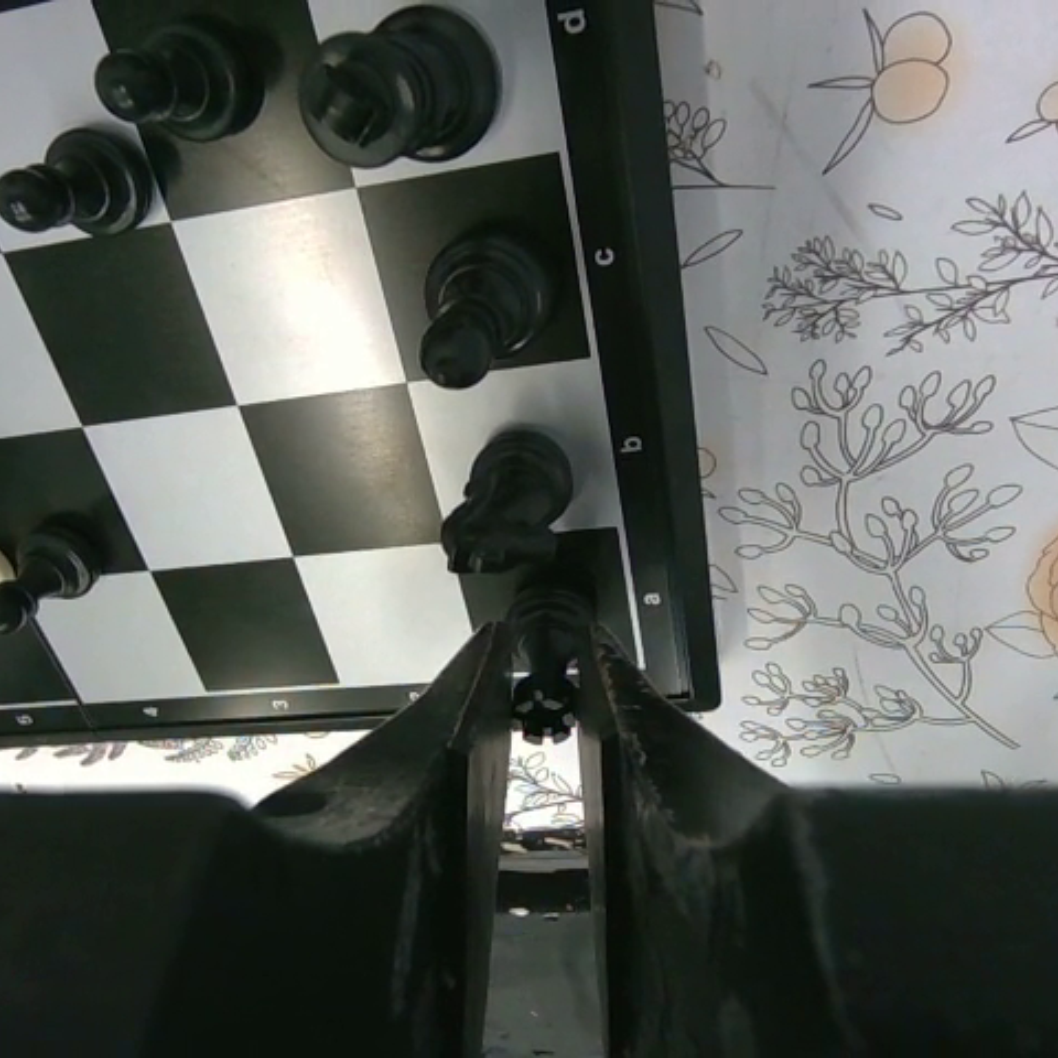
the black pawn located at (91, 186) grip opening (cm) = 2.2
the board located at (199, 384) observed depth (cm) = 15.1
